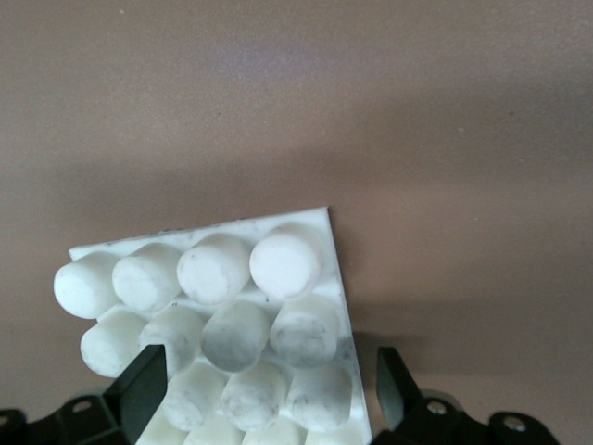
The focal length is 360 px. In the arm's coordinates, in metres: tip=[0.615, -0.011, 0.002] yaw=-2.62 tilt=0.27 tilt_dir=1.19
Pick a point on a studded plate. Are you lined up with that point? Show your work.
Studded plate: pixel (231, 324)
Going straight down, the gripper lands at: (277, 349)
Gap right in the picture ≈ -0.014 m
Gap up in the picture ≈ 0.021 m
Picture right, in the arm's axes = (cos(yaw), sin(yaw)) = (cos(-2.62), sin(-2.62)) = (-0.867, -0.498)
Picture up, in the arm's axes = (-sin(yaw), cos(yaw)) = (0.498, -0.867)
Move = gap right × picture right + gap up × picture up = -0.014 × (-0.867, -0.498) + 0.021 × (0.498, -0.867) = (0.023, -0.011) m
Goal = tip + move = (0.615, -0.011) + (0.023, -0.011) = (0.638, -0.022) m
Length of the move = √(0.023² + (-0.011)²) = 0.025 m
Lined up (within 0.02 m)? 0.025 ≥ 0.02, so no
